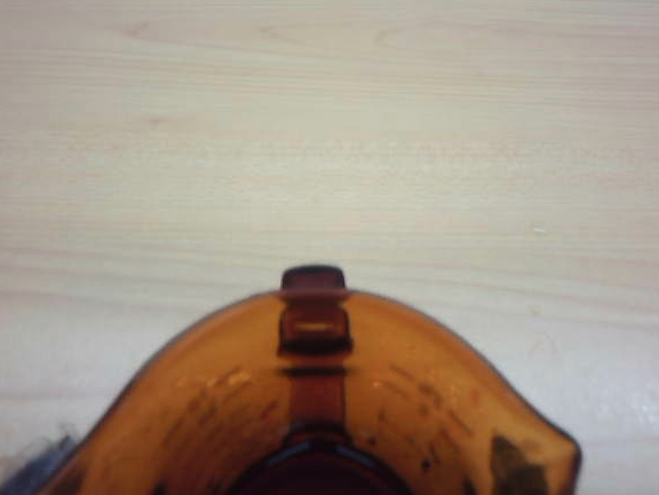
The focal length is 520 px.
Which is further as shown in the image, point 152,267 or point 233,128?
point 233,128

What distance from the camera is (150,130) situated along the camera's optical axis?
212 mm

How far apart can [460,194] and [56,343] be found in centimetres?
14.0

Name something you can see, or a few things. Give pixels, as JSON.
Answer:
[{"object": "cup", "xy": [320, 413]}]

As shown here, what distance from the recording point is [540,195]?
0.191m

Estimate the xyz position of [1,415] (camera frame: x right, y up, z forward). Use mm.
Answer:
(-83, -42, 133)

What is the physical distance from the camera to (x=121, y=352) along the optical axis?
0.145 metres

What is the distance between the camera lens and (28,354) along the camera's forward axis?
0.144 meters

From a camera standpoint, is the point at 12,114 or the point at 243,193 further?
the point at 12,114

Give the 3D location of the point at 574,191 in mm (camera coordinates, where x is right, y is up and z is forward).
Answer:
(91, 21, 193)

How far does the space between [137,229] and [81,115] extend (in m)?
0.076

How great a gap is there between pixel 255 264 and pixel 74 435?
6.8cm

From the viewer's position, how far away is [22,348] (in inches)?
5.72

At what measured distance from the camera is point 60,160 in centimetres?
19.8

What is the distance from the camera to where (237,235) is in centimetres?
17.5

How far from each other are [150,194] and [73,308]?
51 mm

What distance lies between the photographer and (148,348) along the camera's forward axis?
14.6 cm

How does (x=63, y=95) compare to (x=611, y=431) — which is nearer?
(x=611, y=431)
